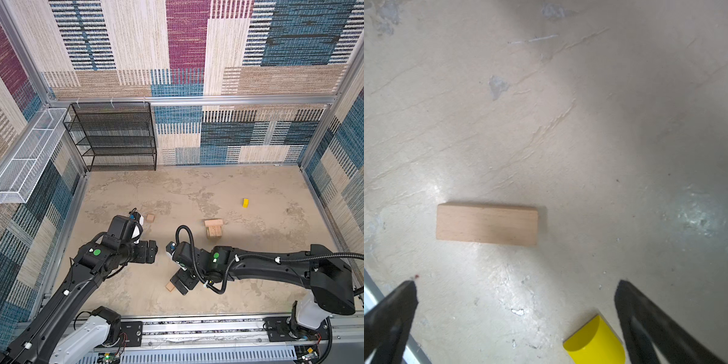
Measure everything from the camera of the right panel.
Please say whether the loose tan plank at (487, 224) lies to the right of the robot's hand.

No

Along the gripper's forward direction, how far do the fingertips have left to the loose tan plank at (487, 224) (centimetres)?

5.8

